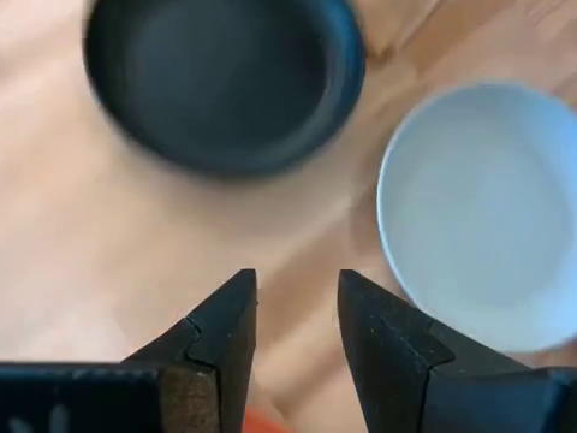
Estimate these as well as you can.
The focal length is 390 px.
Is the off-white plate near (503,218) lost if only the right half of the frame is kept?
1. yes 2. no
2
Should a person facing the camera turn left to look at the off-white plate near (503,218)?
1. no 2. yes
2
